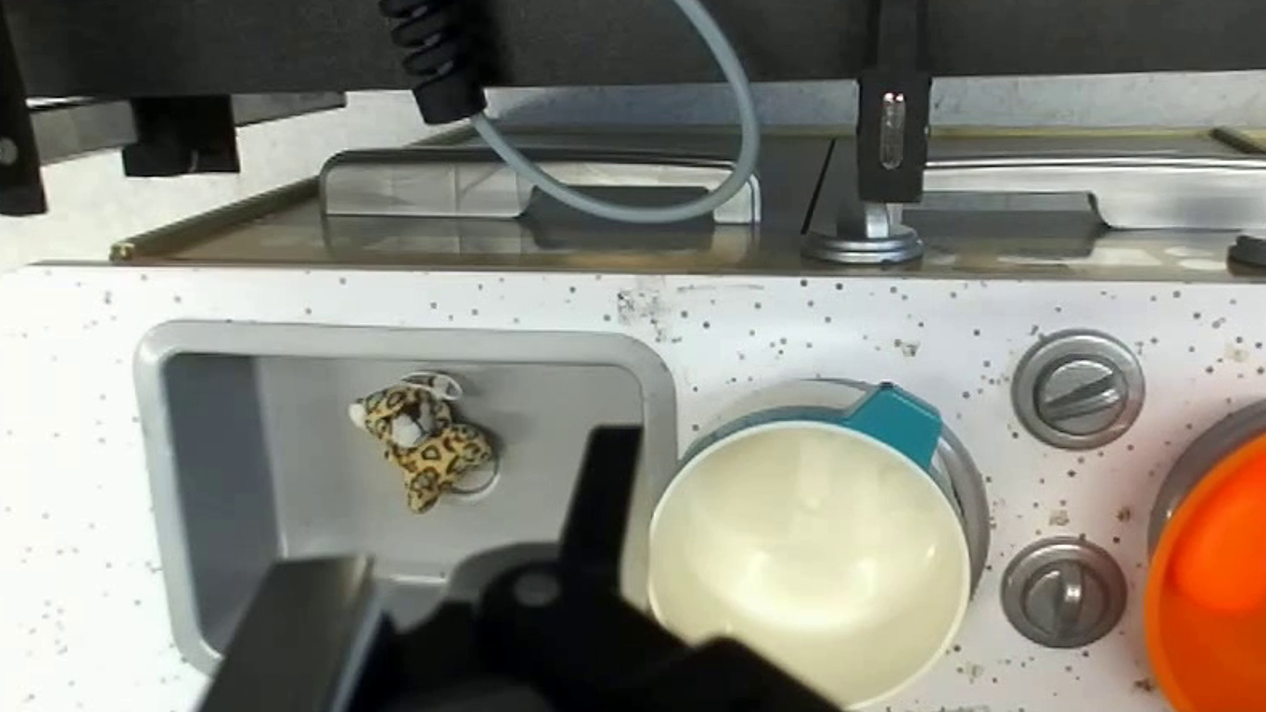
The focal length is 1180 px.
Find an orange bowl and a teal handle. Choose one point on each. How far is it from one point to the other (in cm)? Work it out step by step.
Orange bowl: pixel (1257, 661), depth: about 46.2 cm
Teal handle: pixel (892, 417), depth: about 45.7 cm
Difference in the image plane: about 17.2 cm
Depth difference = 46.2 - 45.7 = 0.5 cm
Total distance = sqrt(difference in the image plane^2 + depth difference^2) = sqrt(17.2^2 + 0.5^2) = 17.2 cm
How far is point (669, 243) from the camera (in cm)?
57.0
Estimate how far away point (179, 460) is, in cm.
59.0
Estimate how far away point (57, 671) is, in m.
0.63
